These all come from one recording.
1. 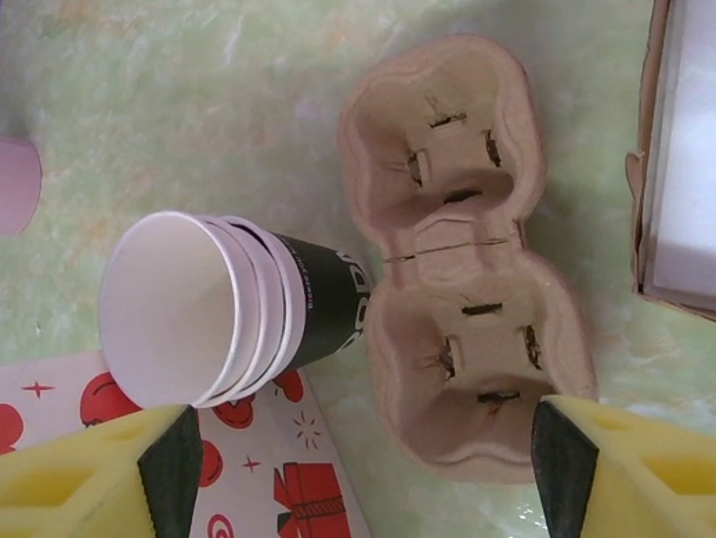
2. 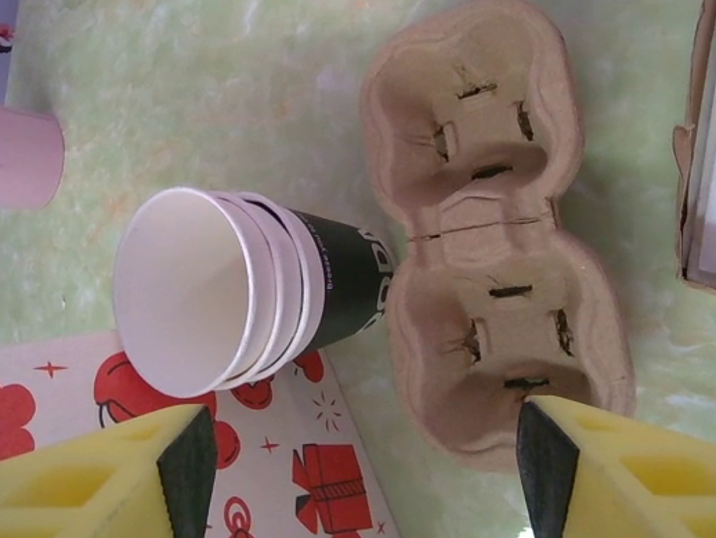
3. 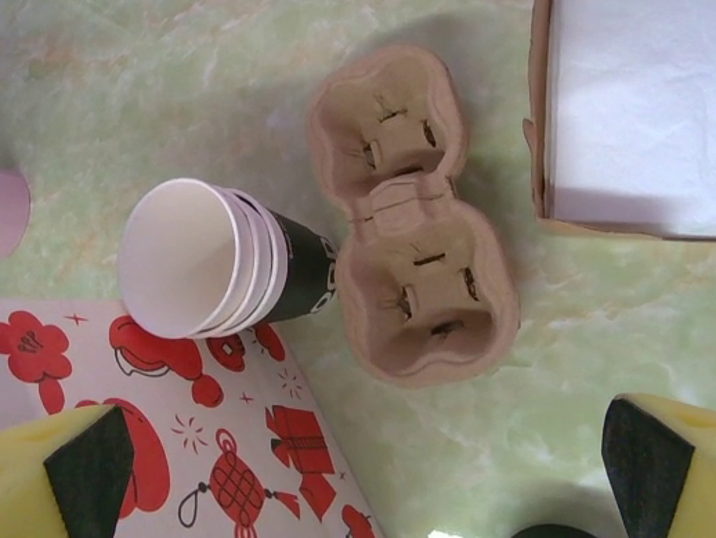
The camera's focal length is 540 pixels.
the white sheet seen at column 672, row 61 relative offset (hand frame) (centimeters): right by 18, then up by 2, then forward by 25
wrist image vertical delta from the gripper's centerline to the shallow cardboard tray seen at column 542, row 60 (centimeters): up by 2
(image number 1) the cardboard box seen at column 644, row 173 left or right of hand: right
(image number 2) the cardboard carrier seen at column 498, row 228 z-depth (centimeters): 24
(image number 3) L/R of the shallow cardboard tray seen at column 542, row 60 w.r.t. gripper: right
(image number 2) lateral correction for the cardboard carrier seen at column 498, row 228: right
